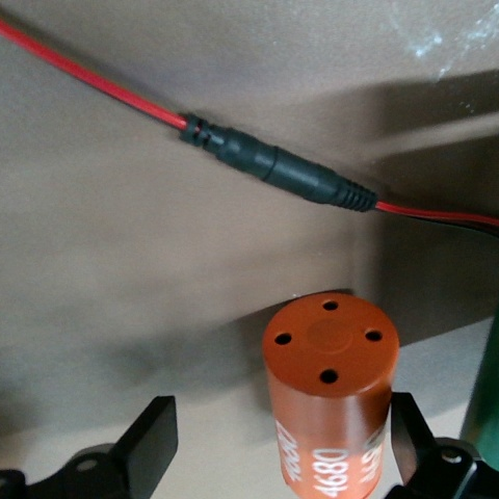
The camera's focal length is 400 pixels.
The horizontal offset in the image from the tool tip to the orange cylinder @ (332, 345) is 0.017 meters right.
